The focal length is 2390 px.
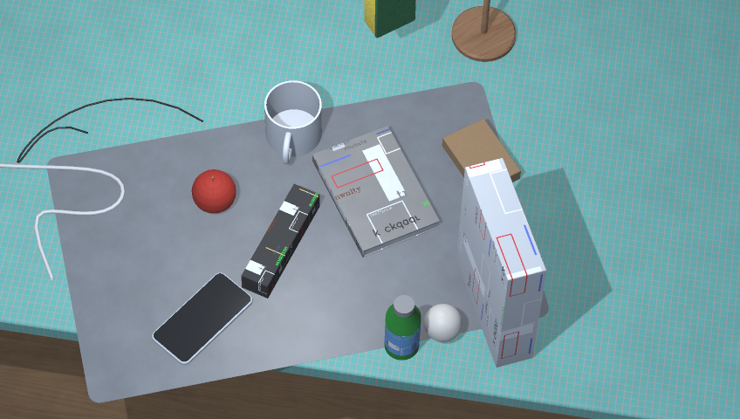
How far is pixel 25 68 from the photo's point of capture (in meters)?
3.781

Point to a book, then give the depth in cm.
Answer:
(375, 191), 365.2 cm

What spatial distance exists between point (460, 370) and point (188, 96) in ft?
2.084

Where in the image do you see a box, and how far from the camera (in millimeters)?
[280,241], 3584 millimeters

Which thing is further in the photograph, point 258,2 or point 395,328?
point 258,2

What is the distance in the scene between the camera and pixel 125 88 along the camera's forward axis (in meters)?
3.764

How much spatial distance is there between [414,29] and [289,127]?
0.319m

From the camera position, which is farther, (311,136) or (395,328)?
(311,136)

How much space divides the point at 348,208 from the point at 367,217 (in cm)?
3.4

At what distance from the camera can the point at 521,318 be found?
3.408 metres

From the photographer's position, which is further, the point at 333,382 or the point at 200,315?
the point at 333,382

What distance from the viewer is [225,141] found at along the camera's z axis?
371.7 cm

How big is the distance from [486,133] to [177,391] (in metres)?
0.831

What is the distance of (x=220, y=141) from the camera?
146.33 inches

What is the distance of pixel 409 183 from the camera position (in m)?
3.660

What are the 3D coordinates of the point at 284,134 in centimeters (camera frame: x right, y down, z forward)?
(-13.1, -11.4, 365.4)

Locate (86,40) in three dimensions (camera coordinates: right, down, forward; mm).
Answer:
(-451, -269, 3810)

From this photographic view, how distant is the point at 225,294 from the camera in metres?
3.571

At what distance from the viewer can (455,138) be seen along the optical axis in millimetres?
3697
